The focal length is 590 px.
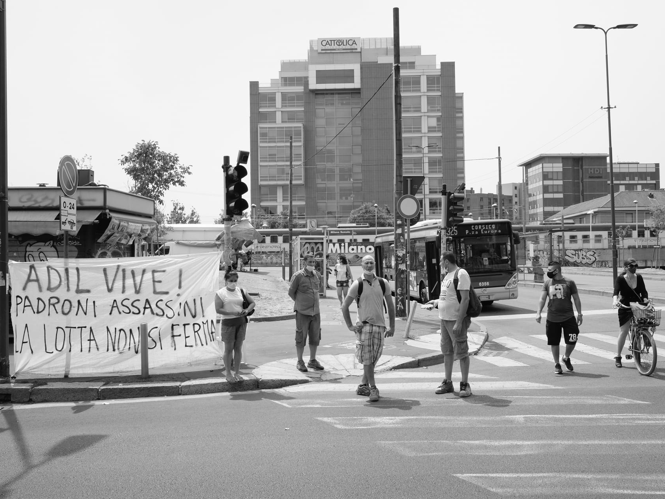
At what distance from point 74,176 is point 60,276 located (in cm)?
157

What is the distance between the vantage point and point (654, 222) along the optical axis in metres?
67.4

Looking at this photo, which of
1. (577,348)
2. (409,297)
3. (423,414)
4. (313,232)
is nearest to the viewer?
(423,414)

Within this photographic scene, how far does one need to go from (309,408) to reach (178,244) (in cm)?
1422

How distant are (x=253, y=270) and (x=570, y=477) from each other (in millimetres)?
41448

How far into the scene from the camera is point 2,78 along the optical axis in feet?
28.9

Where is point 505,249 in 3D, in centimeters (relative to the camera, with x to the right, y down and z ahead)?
(555, 1, 1875)

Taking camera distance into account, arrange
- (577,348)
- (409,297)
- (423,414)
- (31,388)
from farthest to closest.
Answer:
(409,297)
(577,348)
(31,388)
(423,414)

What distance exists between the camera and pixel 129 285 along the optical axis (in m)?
9.42

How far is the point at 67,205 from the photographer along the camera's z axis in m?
8.91

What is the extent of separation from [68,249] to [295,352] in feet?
19.5

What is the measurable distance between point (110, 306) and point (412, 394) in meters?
4.86

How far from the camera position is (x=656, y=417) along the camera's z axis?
6.30 m

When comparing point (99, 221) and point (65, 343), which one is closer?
point (65, 343)

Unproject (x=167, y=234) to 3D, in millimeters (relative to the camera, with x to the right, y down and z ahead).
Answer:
(-11653, -1033, 42218)

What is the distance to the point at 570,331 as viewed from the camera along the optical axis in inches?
348

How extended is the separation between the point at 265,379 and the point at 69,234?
659cm

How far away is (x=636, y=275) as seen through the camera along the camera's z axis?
9.14 m

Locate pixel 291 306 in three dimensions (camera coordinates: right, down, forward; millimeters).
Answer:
(-1300, 1820, 19056)

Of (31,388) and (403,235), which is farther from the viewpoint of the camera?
(403,235)

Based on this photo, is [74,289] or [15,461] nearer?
[15,461]

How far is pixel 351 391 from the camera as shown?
8.15 m

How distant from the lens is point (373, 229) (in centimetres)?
4556
